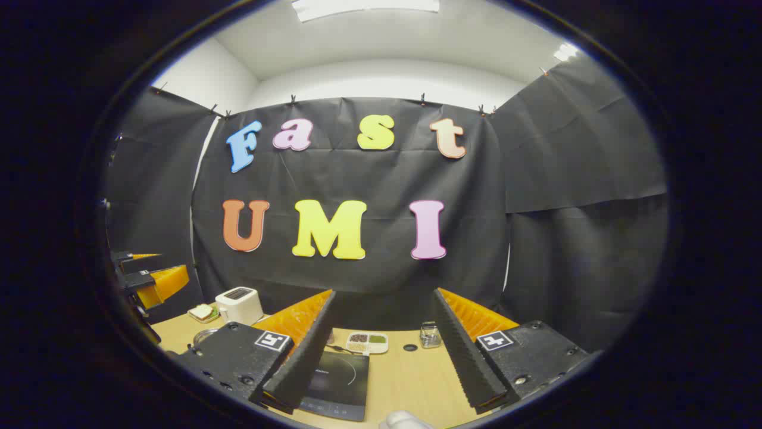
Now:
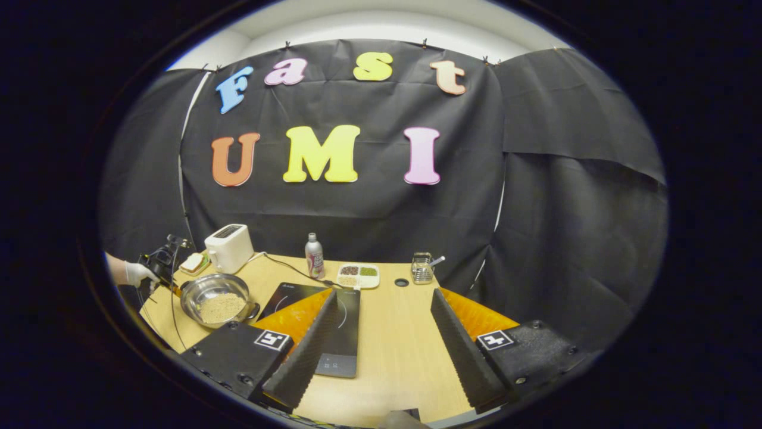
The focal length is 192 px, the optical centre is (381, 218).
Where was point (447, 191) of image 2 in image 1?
[454, 261]
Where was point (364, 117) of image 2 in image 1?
[370, 191]
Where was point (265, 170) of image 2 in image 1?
[274, 241]
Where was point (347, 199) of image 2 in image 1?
[355, 275]
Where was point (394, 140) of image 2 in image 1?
[400, 216]
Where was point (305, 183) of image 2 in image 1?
[313, 258]
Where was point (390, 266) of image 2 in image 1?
[399, 333]
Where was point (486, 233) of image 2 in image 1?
[494, 295]
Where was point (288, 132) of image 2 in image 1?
[297, 205]
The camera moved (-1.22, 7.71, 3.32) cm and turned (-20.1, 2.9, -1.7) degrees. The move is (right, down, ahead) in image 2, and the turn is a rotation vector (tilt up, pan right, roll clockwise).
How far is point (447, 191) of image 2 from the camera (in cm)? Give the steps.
Same point in image 1: (454, 261)
Lens distortion: too large to triangulate
Depth ≈ 84.6 cm
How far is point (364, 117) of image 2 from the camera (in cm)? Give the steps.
Same point in image 1: (370, 191)
Lens distortion: too large to triangulate
Depth ≈ 73.9 cm
